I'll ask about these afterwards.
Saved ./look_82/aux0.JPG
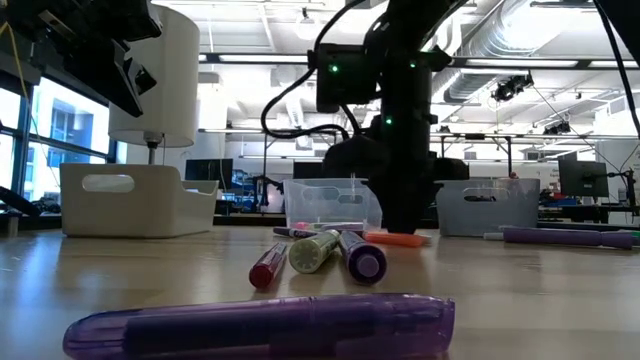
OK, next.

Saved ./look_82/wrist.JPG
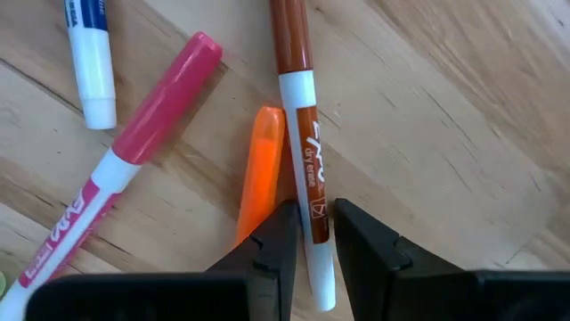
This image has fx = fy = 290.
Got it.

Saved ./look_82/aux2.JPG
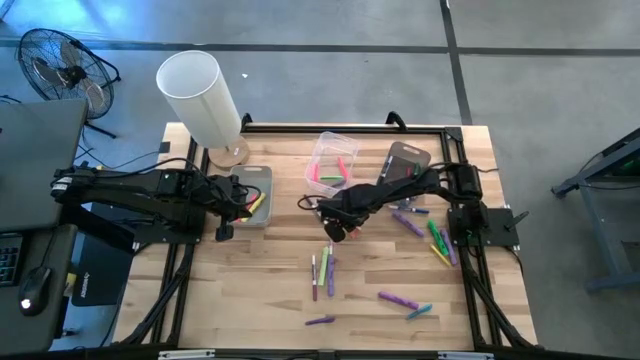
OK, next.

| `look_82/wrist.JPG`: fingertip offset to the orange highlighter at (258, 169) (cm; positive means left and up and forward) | +2.1, +1.9, -0.7 |
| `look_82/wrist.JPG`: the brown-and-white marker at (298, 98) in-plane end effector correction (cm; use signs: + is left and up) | +0.8, +4.2 |
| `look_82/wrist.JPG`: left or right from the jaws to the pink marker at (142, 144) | left |
